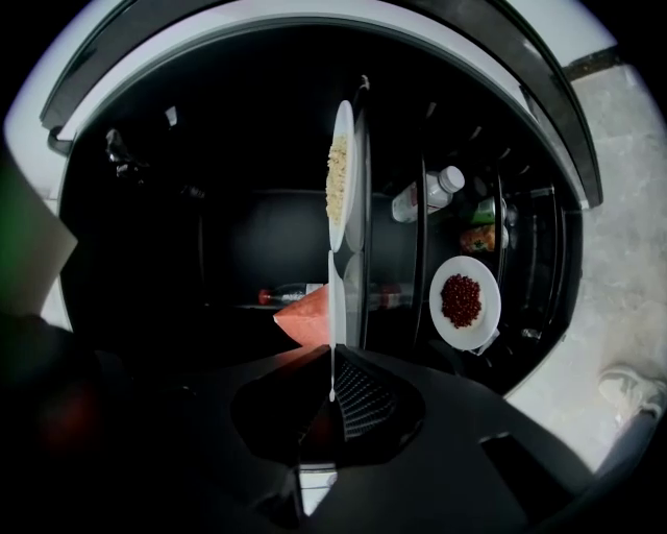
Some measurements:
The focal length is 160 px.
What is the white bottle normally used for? Holding liquid
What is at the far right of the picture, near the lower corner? It is a person's foot in a light-coloured shoe.
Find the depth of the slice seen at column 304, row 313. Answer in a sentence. The depth is 14.5 cm.
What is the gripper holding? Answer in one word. Nothing
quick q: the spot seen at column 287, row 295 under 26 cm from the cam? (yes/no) No
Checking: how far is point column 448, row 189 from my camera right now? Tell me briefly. Maybe 20.8 cm.
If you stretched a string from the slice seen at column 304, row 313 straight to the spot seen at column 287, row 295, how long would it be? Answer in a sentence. I'd say 20.2 cm.
